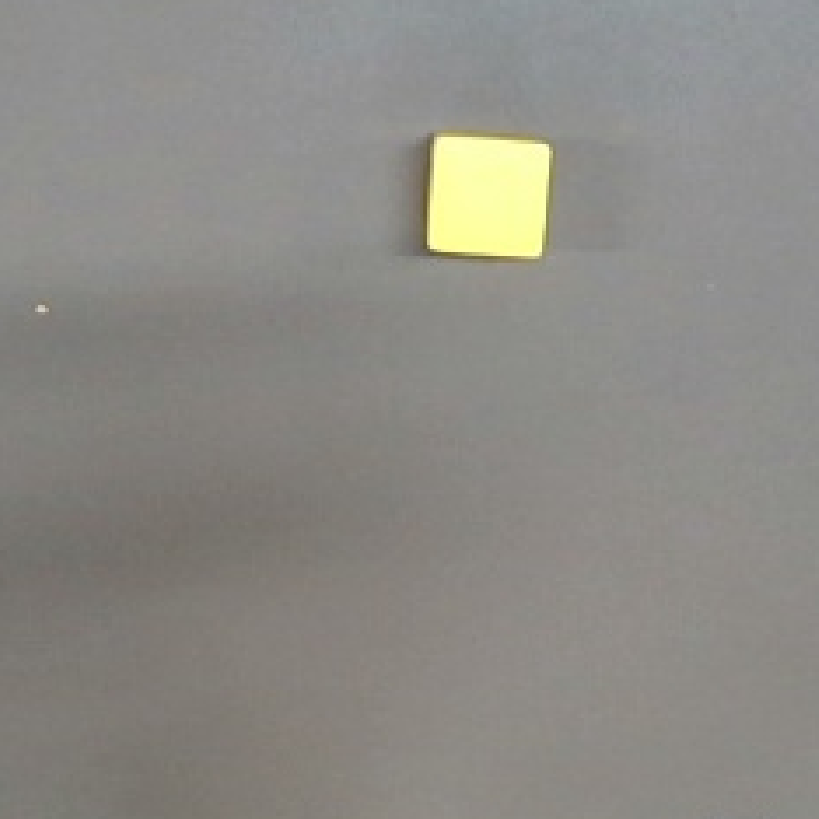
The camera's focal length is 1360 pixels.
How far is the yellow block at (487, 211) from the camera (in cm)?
57.9
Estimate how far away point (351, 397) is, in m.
0.64
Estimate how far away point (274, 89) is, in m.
0.61
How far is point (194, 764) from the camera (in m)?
0.68
